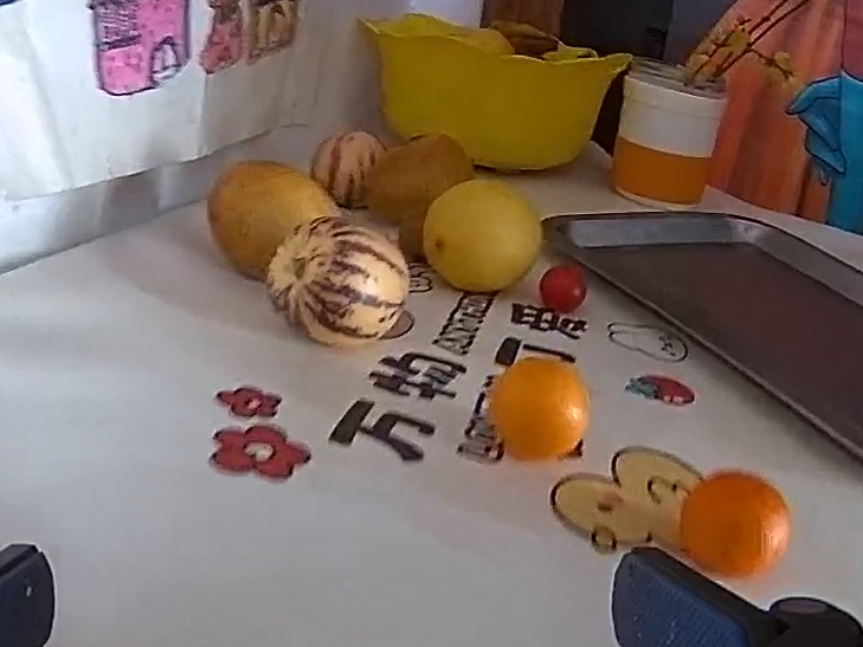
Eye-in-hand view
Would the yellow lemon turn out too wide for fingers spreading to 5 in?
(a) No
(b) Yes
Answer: a
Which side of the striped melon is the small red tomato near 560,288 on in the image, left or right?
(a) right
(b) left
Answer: a
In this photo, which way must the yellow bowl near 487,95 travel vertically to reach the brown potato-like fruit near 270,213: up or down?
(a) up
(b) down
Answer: b
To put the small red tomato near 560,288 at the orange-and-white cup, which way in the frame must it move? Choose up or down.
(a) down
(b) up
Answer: b
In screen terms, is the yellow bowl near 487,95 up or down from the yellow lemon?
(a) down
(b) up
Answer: b
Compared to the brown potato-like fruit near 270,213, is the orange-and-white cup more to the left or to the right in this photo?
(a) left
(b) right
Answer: b
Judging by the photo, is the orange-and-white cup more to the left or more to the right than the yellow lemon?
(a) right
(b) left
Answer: a
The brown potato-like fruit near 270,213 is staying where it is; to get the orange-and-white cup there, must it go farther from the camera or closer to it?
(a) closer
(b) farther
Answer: a
